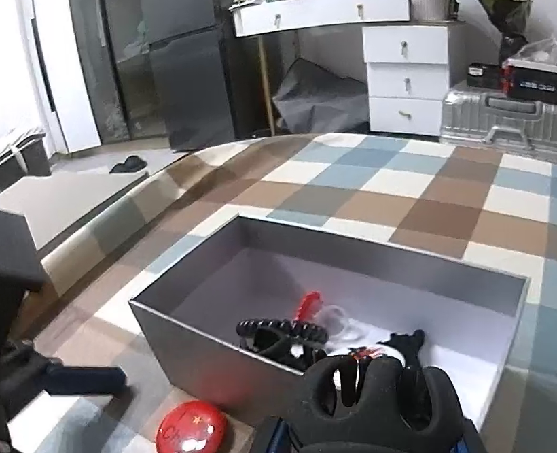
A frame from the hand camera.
Q1. Of the surface at (365, 373) and the surface at (281, 351), is the latter farther from the camera?
A1. yes

Q2. Distance of the surface at (283, 434) from the lens?
A2. 4 in

Q3. The surface at (468, 328) is how far from the camera?
A3. 8 in

